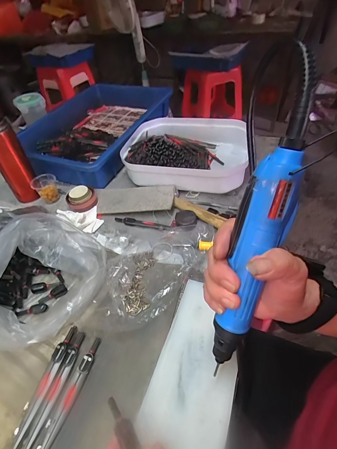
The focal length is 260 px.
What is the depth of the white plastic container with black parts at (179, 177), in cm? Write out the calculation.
Edge pixels: (119, 154), (248, 156)
True size ≈ 29.3 cm
Size in the image = √((248 − 119)² + (156 − 154)²) = 129 px
Depth = focal length × true size ÷ size in the image = 260 × 29.3 ÷ 129 = 59.1 cm
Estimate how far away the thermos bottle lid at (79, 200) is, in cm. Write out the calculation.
Edge pixels: (65, 199), (97, 199)
True size ≈ 6.7 cm
Size in the image = 97 − 65 = 32 px
Depth = focal length × true size ÷ size in the image = 260 × 6.7 ÷ 32 = 54.4 cm
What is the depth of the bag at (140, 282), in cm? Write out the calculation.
Edge pixels: (98, 306), (194, 257)
True size ≈ 16.9 cm
Size in the image = √((194 − 98)² + (306 − 257)²) = 108 px
Depth = focal length × true size ÷ size in the image = 260 × 16.9 ÷ 108 = 40.7 cm
